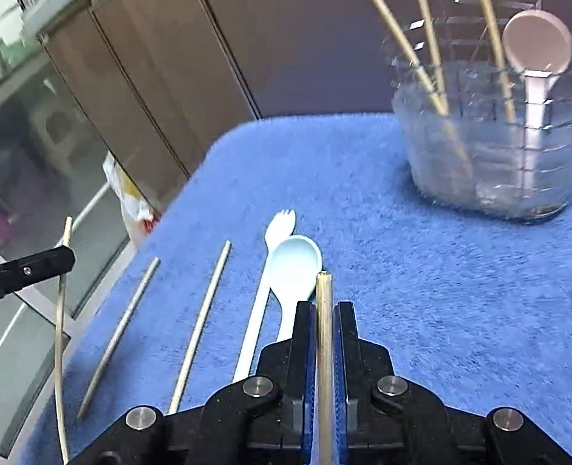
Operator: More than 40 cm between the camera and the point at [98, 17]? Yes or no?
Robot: yes
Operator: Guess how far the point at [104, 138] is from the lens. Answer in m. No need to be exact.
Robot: about 0.82 m
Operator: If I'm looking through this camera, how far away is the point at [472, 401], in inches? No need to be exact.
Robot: about 7 in
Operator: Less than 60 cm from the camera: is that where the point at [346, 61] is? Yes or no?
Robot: yes
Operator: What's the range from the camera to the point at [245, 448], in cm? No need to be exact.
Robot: about 6 cm
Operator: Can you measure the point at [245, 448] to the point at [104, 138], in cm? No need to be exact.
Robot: about 92 cm
